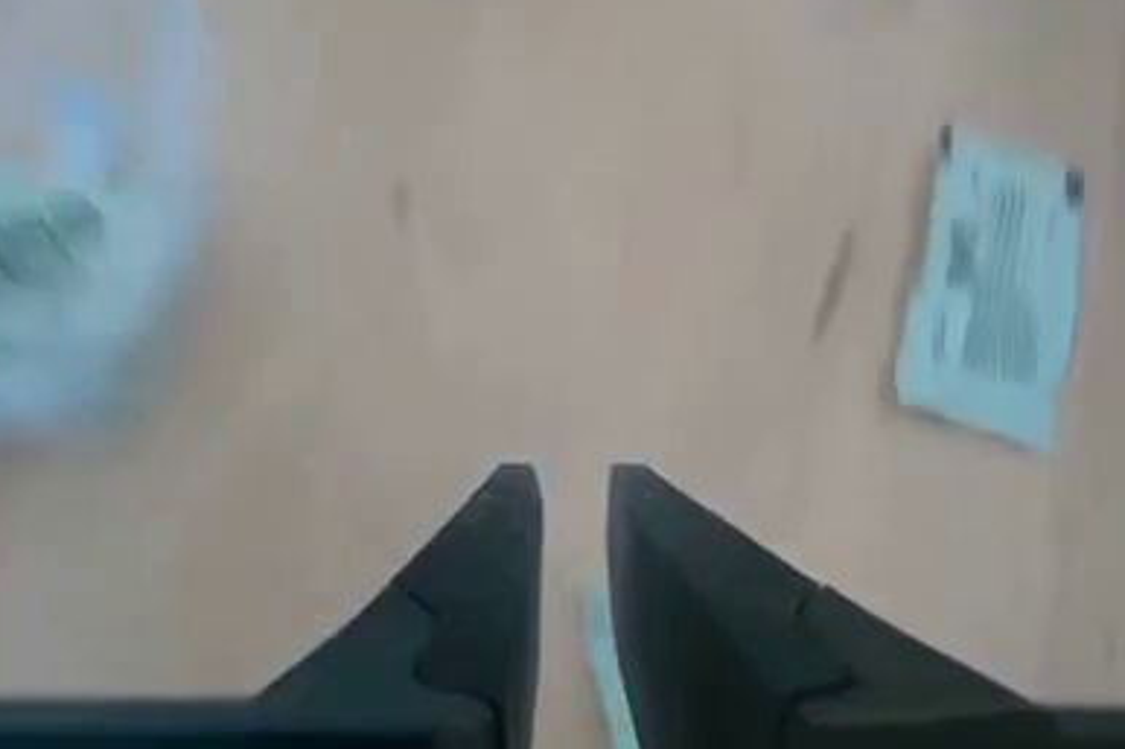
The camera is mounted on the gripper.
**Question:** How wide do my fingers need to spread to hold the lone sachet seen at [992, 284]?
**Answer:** 3.3 centimeters

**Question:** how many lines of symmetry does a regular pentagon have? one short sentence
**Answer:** A regular pentagon has five lines of symmetry.

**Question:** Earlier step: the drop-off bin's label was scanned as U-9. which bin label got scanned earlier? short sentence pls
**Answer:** The scanned bin label was U-9.

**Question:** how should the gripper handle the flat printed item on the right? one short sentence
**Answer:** Pinch it lightly by an edge so it doesn't tear or burst.

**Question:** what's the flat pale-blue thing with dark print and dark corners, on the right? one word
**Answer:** Sachet

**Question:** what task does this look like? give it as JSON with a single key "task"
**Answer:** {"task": "picking up small items from a tabletop"}

